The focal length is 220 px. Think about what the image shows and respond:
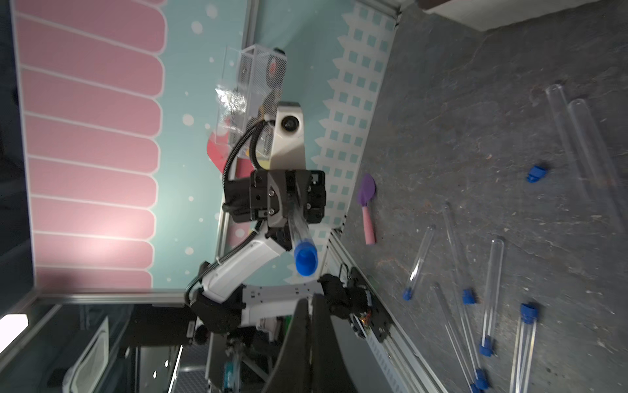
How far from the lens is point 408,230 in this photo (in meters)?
0.510

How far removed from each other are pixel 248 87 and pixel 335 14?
1.189 ft

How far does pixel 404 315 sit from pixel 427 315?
2.49 inches

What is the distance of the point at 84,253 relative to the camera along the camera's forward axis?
683mm

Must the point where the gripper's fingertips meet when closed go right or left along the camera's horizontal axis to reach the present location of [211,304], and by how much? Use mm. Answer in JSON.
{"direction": "left", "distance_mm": 191}

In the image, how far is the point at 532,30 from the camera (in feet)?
1.089

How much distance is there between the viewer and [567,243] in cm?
26.9

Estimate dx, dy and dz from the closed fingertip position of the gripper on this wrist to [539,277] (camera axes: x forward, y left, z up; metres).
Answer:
(0.194, -0.303, -0.056)

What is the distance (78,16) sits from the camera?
0.530m

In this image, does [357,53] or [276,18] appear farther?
[357,53]

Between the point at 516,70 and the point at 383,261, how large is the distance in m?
0.439

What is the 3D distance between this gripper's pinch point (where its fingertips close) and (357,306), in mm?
550

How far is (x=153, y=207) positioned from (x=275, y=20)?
0.649m

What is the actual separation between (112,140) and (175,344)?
2.284ft

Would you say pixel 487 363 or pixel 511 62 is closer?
pixel 487 363

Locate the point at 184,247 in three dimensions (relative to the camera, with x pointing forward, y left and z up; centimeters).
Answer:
(76.2, 43.1, -18.5)

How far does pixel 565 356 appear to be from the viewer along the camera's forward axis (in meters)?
0.260

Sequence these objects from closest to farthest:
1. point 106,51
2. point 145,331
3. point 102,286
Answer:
point 106,51 < point 102,286 < point 145,331

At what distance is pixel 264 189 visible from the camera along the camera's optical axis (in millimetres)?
280

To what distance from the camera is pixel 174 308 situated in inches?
34.21

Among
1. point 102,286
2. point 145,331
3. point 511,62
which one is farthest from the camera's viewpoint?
point 145,331

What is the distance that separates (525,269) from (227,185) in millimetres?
449

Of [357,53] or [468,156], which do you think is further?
[357,53]

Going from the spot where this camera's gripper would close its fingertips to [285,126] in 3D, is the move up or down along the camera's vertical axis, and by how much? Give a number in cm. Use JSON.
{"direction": "up", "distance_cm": 12.4}

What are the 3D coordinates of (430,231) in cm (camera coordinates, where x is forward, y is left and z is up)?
(45.1, -25.0, -7.7)

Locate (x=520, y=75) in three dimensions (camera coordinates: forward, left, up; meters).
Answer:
(0.339, -0.327, 0.166)

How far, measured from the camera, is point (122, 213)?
680 millimetres
